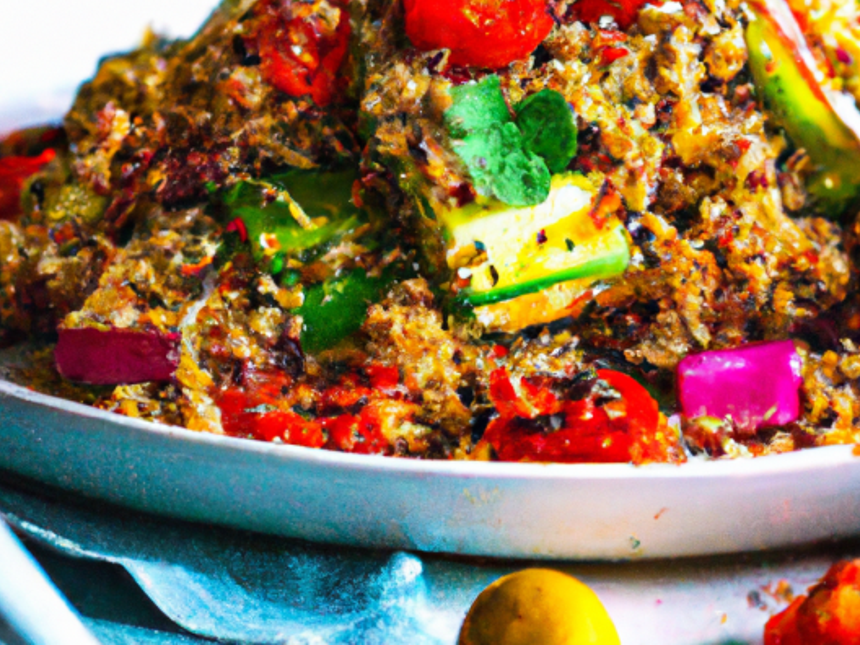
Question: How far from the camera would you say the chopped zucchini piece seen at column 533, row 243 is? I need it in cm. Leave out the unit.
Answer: 30.0

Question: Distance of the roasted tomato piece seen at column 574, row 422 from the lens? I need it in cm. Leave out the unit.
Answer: 29.4

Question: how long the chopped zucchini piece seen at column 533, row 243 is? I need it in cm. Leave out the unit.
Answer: 3.0

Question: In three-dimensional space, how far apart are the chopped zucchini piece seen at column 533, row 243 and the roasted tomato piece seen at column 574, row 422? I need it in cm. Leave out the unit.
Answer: 3.0

